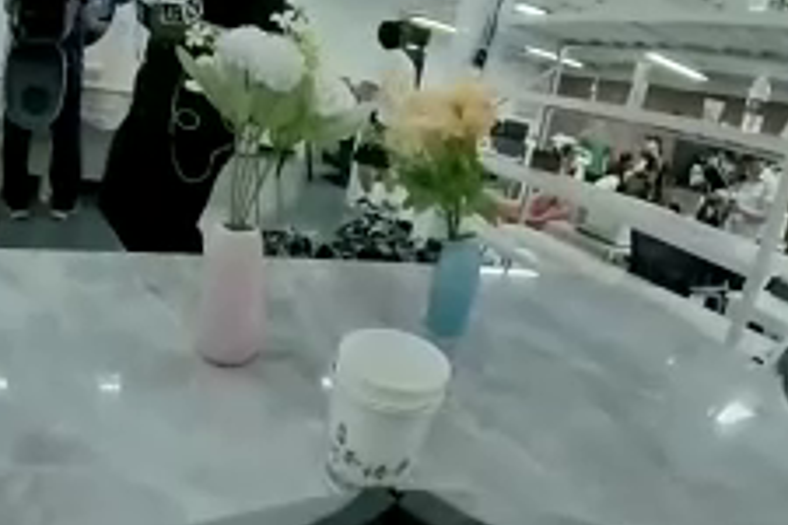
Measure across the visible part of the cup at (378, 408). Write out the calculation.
Physical size ≈ 6.7 cm
Opposite edges: (327, 403), (435, 415)
Size in the image = √((435 − 327)² + (415 − 403)²) = 109 px
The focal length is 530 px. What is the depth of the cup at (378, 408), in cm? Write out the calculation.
Depth = focal length × physical size ÷ size in the image = 530 × 6.7 ÷ 109 = 32.6 cm
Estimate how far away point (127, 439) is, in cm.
33.8
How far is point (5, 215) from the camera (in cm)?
251.6
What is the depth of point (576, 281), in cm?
96.2
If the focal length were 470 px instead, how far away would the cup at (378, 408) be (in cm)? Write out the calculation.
Depth = focal length × physical size ÷ size in the image = 470 × 6.7 ÷ 109 = 28.9 cm
